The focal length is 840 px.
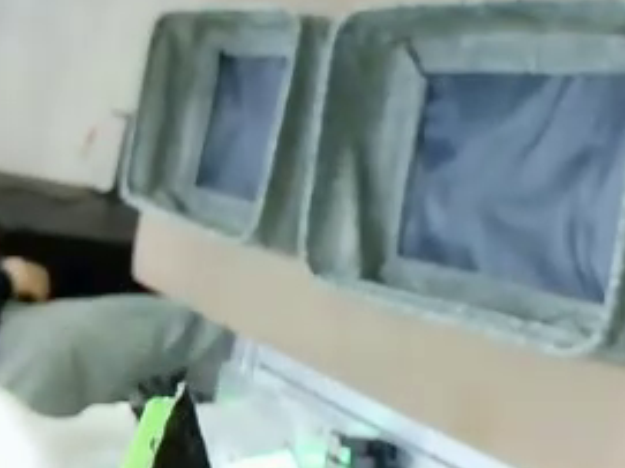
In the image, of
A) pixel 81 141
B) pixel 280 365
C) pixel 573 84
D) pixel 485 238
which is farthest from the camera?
pixel 81 141

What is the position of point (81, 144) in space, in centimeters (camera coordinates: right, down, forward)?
(-105.1, -39.7, 374.0)

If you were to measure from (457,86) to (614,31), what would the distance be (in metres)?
0.163

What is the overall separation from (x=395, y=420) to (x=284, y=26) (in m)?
0.428

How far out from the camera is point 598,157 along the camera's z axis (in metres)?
0.552

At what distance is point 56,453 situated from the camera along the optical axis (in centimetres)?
79.1

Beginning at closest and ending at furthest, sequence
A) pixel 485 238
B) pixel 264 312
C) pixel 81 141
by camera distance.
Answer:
1. pixel 485 238
2. pixel 264 312
3. pixel 81 141

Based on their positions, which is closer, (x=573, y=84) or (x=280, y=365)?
(x=573, y=84)

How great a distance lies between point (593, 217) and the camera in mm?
550

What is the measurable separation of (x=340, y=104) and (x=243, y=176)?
246 mm

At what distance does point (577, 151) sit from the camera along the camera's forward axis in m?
0.567

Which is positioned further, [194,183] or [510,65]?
[194,183]

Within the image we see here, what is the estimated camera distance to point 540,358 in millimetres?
581

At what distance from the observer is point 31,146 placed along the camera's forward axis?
14.092ft

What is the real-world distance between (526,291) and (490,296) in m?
0.032

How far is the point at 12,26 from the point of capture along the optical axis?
4.958 m

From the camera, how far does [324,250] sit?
677 mm

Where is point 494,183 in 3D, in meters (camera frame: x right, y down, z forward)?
(0.136, -0.038, 0.625)

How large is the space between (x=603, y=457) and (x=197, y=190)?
58.0 cm

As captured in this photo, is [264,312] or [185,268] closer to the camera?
[264,312]

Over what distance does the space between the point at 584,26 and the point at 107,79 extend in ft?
10.826

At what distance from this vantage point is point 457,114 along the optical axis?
0.659m

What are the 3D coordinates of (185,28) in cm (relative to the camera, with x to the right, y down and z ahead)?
(-14.8, -23.4, 94.8)
